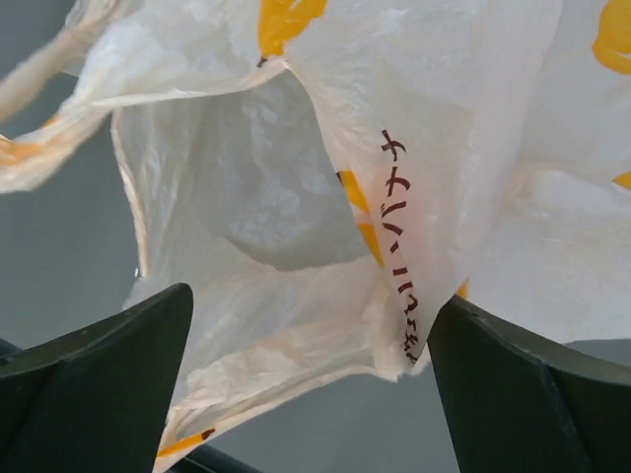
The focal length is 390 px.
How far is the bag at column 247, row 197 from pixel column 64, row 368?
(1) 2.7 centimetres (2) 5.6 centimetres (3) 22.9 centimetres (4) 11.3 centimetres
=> (3) 22.9 centimetres
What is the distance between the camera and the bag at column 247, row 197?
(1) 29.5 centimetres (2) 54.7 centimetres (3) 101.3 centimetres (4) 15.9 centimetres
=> (1) 29.5 centimetres
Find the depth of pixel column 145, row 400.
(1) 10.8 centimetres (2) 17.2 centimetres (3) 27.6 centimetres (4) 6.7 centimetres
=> (1) 10.8 centimetres
